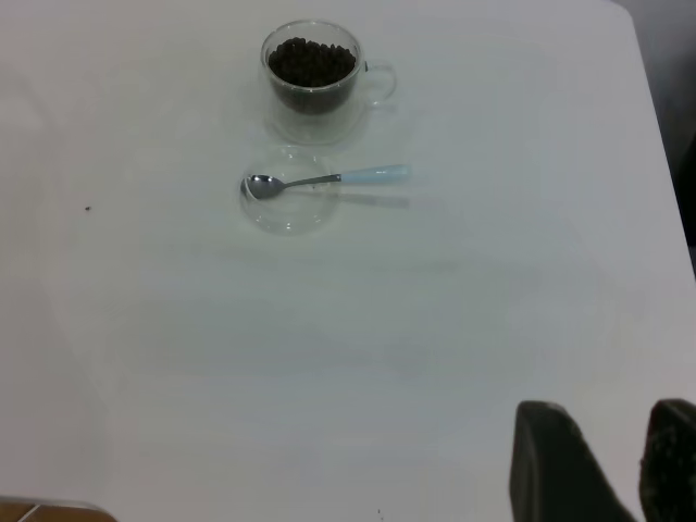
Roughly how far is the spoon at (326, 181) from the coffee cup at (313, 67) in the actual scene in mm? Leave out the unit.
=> 97
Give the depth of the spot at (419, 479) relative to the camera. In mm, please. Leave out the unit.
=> 462
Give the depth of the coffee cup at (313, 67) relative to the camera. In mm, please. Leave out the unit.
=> 574
